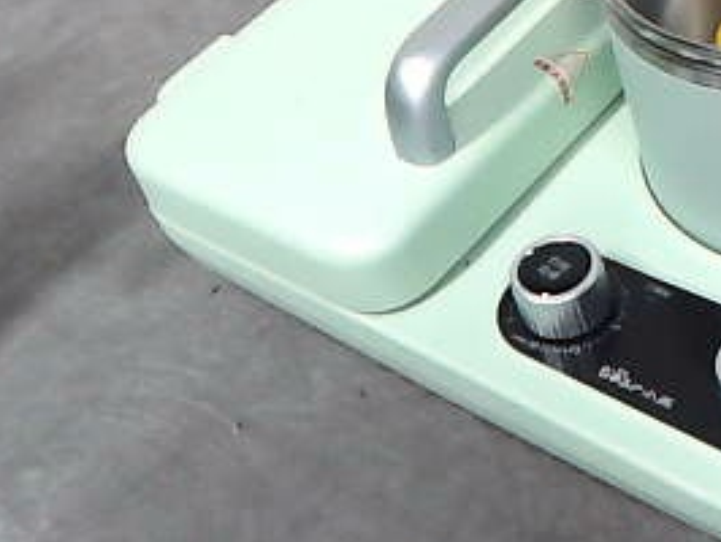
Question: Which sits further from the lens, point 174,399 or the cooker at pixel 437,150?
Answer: I think point 174,399.

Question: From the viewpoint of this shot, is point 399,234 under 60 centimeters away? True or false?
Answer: True

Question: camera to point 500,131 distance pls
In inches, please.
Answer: 18 inches from the camera.

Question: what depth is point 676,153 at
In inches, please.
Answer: Estimated at 16 inches.

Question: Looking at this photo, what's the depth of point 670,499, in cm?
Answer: About 37 centimeters from the camera.

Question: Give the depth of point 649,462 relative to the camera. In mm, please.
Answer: Approximately 374 millimeters.

